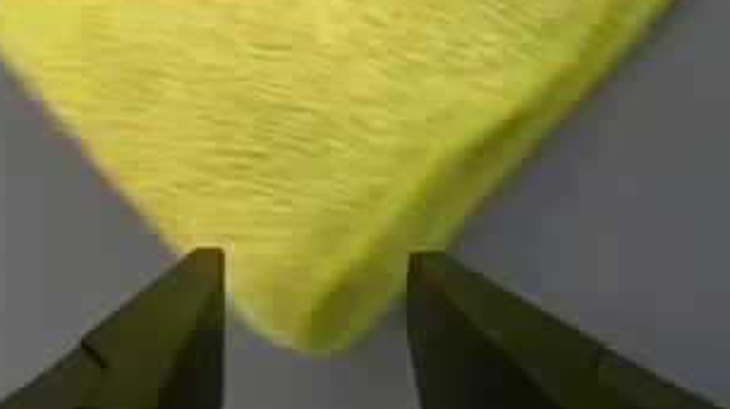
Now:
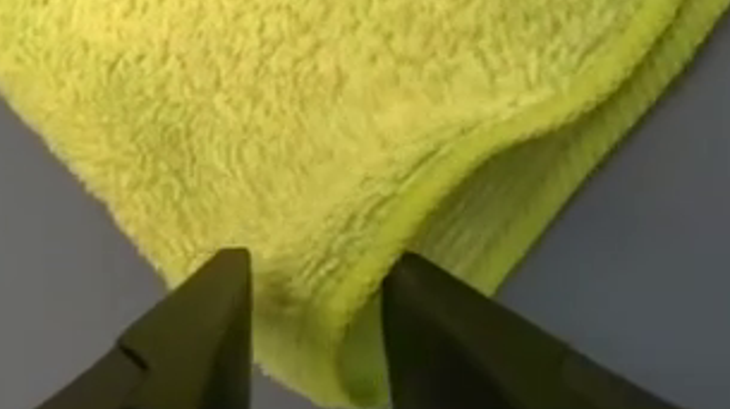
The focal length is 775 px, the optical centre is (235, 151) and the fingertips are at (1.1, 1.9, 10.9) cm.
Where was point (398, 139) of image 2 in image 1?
[365, 97]
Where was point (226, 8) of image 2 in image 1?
out of view
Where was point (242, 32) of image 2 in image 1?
out of view
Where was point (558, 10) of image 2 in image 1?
out of view
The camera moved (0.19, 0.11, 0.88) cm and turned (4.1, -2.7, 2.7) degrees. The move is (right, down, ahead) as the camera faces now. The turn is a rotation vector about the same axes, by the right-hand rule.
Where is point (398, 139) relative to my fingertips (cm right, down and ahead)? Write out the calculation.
Same point in image 1: (365, 97)
Lens distortion: small
Without the rotation = (365, 97) rotated by (-4.1, 2.7, -2.7) degrees = (401, 145)
Shift in y = 145 - 139 = 6 px, too small to triangulate
Estimated depth ≈ 11.6 cm
Right of the camera = (x - centre x) · depth / focal length = (398 - 235) · 11.6 / 775 = 2.4 cm
Down from the camera = (y - centre y) · depth / focal length = (139 - 151) · 11.6 / 775 = -0.2 cm
Offset = (right, down, depth) - fingertips = (2.4, -0.2, 11.6) - (1.1, 1.9, 10.9) = (1.3, -2.1, 0.7) cm
Between the fingers? maybe
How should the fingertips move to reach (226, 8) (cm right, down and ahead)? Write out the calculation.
Same point in image 1: out of view, so can't triangulate
Estimated depth ≈ 14.1 cm
Right of the camera = (x - centre x) · depth / focal length = (226 - 235) · 14.1 / 775 = -0.2 cm
Down from the camera = (y - centre y) · depth / focal length = (8 - 151) · 14.1 / 775 = -2.6 cm
Offset = (right, down, depth) - fingertips = (-0.2, -2.6, 14.1) - (1.1, 1.9, 10.9) = (-1.3, -4.5, 3.2) cm
Between the fingers? no
